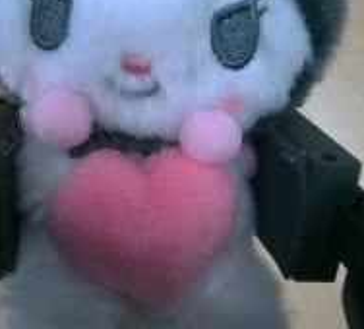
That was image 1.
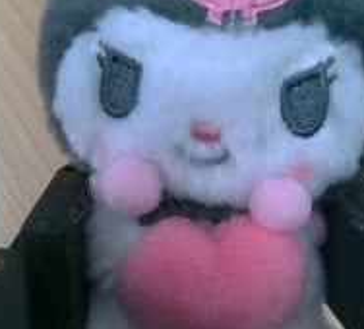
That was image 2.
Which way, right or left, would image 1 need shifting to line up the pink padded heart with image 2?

Right

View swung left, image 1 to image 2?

Yes

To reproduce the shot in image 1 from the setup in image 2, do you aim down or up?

Down

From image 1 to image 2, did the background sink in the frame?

Yes

